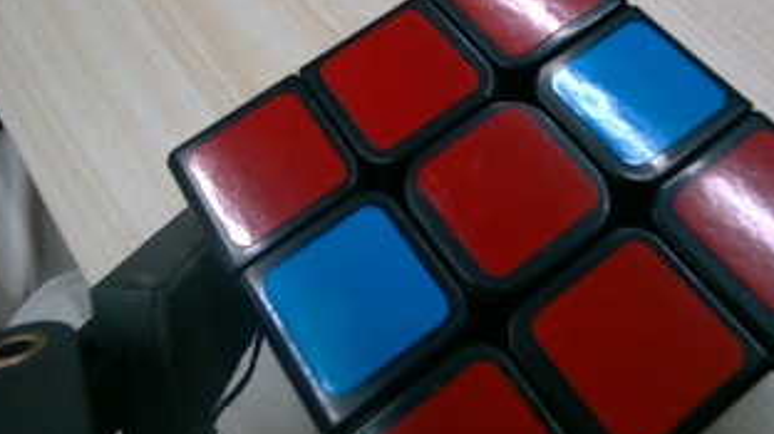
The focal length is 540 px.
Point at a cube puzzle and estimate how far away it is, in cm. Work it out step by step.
Position in the image: (507, 179)
Opposite edges: (292, 385), (741, 97)
Span in pixels = √((741 - 292)² + (385 - 97)²) = 533 px
Actual span ≈ 5.6 cm
Depth = focal length × actual span / span in pixels = 540 × 5.6 / 533 = 5.7 cm
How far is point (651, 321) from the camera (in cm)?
5.2
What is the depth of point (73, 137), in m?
0.13
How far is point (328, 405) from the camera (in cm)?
5.1
